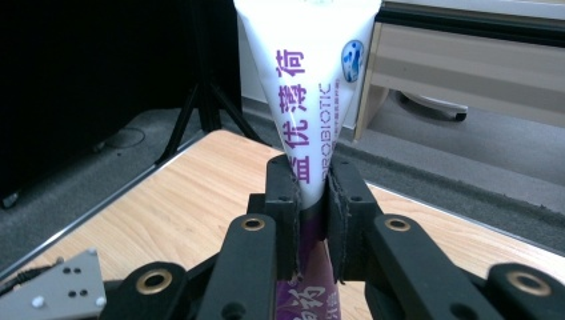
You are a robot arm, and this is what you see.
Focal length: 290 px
**So how far away from us is pixel (40, 114) in this picture?**
115.2 centimetres

**Say which is nearer to the lens: pixel (387, 116) or pixel (537, 34).**
Pixel (537, 34)

**How far apart are pixel (328, 156) and pixel (387, 116) in real space, point to point?**
173.4 centimetres

